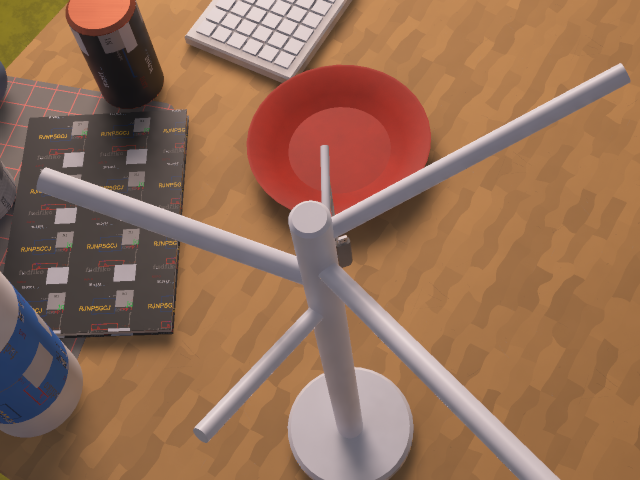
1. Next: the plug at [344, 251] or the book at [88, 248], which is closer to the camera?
the plug
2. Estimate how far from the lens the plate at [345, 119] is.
93.1 centimetres
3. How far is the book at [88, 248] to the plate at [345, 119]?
27.6 centimetres
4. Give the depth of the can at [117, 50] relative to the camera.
88.1 centimetres
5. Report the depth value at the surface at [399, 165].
89.4 centimetres
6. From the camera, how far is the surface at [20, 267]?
87.6 centimetres
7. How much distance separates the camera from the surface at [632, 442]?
76.5 centimetres
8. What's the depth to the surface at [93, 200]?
52.0 centimetres
